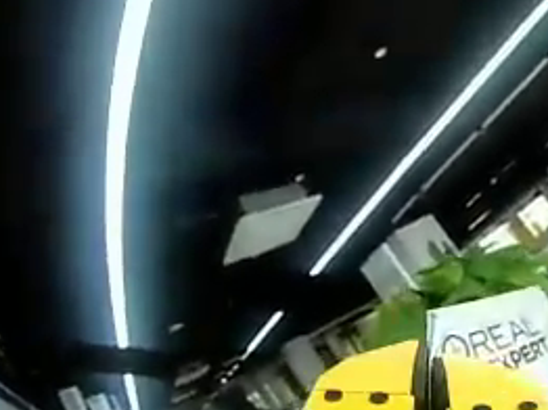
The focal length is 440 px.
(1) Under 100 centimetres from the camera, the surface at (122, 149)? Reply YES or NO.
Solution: NO.
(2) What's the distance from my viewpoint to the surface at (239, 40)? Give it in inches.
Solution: The depth of the surface at (239, 40) is 97.1 inches.
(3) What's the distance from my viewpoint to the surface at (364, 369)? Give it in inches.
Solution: The surface at (364, 369) has a depth from the camera of 3.9 inches.
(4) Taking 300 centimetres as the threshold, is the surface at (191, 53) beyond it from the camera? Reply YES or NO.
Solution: NO.
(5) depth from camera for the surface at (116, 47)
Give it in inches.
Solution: From the viewpoint of this photo, the surface at (116, 47) is 74.5 inches away.
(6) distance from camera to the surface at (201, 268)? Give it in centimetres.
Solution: Relative to the camera, the surface at (201, 268) sits at a depth of 464.8 centimetres.
